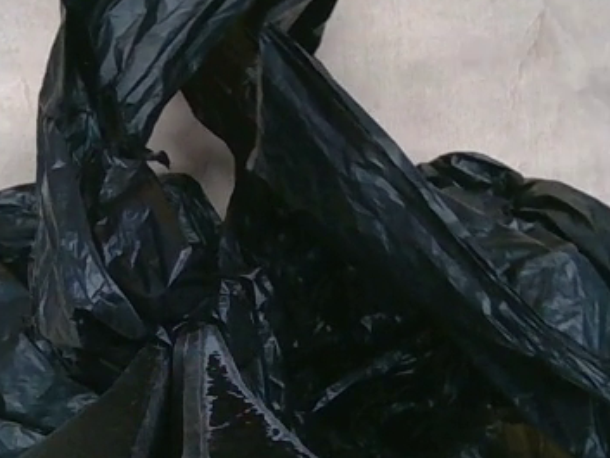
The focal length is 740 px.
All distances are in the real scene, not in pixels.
Distance of point [574, 173] relative to point [327, 59]? Roughly is fine. Reply in plain English.
Around 12 cm.
How far into the scene is point [574, 173], counting from the camera? Roughly is fine. Reply in plain English.
32 cm or so.
What's the distance from my viewpoint to point [26, 19]? Roughly is fine. Reply in plain English.
Looks like 24 cm.
How far is point [349, 173] from where the picture was taken? Roughly is fine. Reply in plain English.
Roughly 17 cm.
Tell me how far it is between point [26, 19] and point [477, 68]. Roughly is fine. Reply in plain English.
I get 17 cm.
